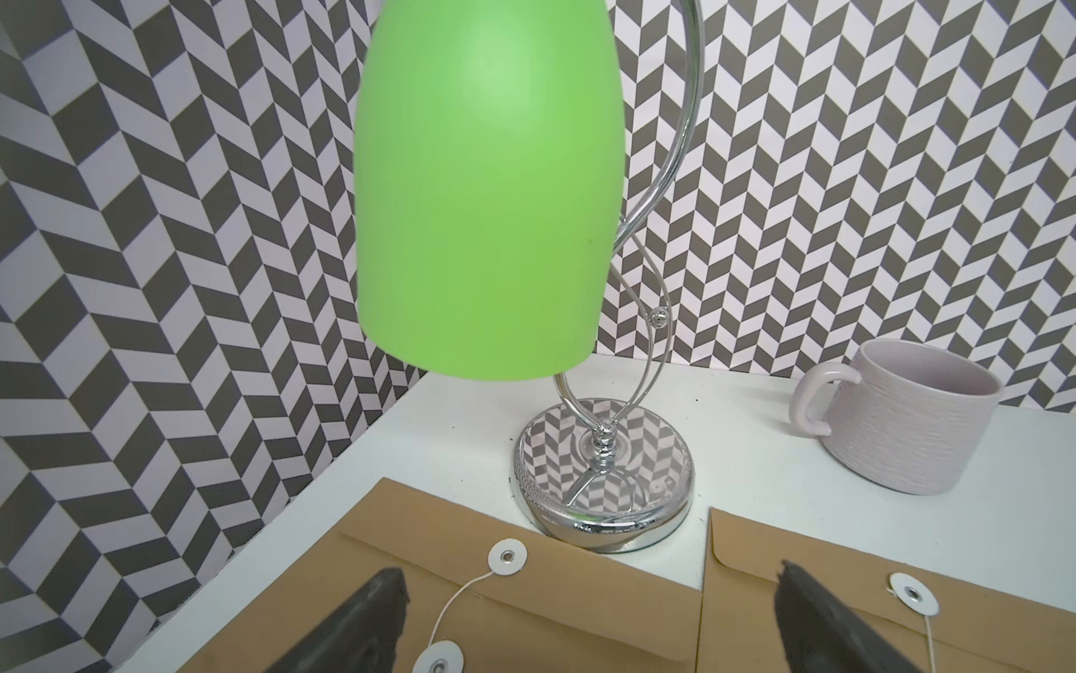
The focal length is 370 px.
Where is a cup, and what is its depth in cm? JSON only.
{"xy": [902, 426], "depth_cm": 29.8}
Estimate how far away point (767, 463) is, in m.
0.342
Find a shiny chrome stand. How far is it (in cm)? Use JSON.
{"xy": [603, 468], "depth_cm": 30.3}
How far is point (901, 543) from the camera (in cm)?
27.1
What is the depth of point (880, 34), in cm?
33.1
